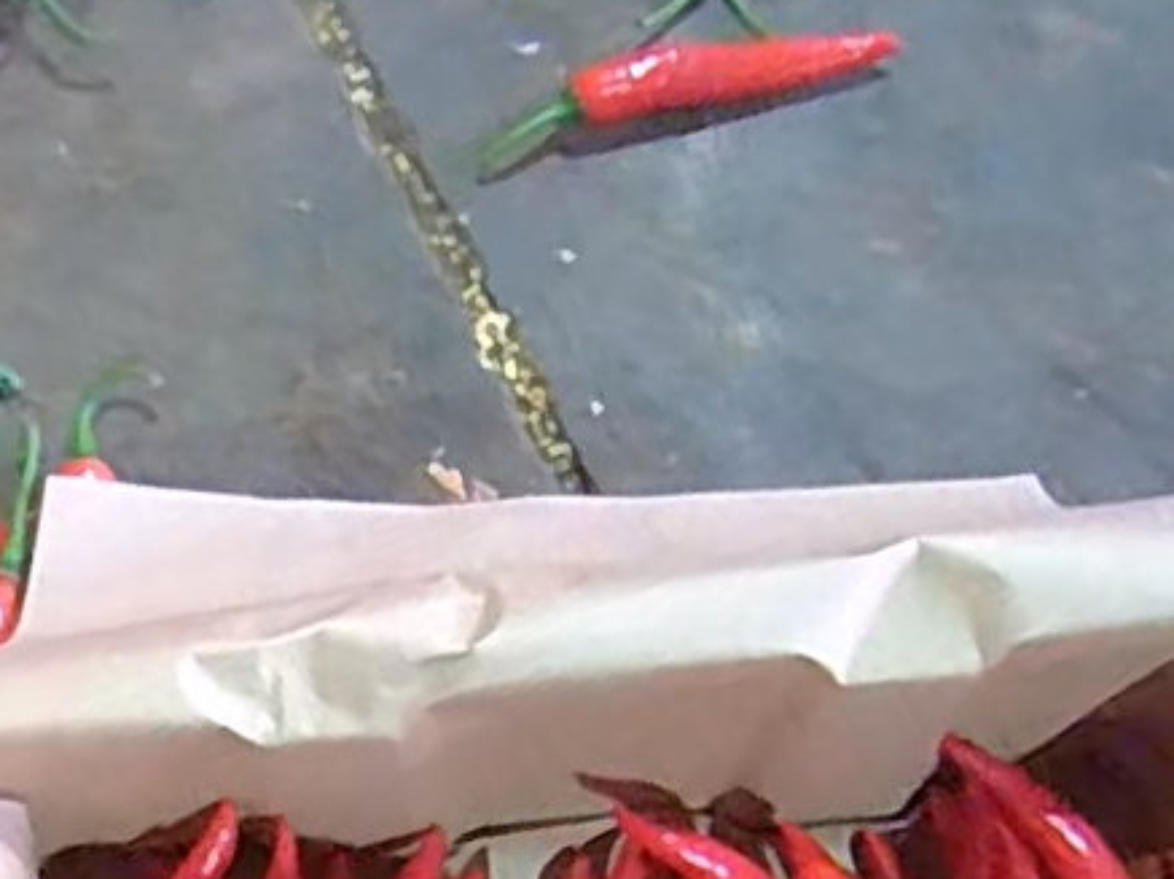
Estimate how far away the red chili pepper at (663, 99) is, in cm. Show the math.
Edge pixels: (488, 144), (899, 41)
Actual span ≈ 14.1 cm
Span in the image = √((899 - 488)² + (144 - 41)²) = 424 px
Focal length ≈ 1540 px
Depth = focal length × actual span / span in the image = 1540 × 14.1 / 424 = 51.2 cm
